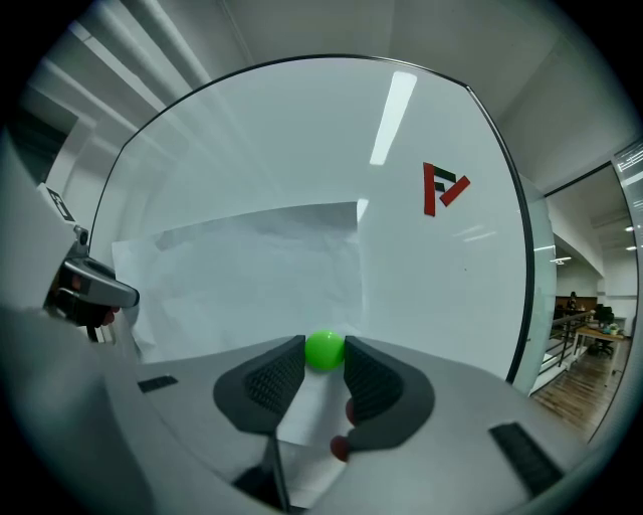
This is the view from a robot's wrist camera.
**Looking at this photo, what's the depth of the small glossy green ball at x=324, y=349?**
0.110 m

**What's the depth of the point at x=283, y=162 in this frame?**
0.129 m

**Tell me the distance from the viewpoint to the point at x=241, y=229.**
0.122 m

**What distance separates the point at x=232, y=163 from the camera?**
0.136 m

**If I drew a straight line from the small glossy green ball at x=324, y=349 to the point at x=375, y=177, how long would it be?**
0.150 m

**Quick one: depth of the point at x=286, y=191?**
0.125 m

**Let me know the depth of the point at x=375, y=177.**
0.119 m

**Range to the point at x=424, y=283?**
0.106 m

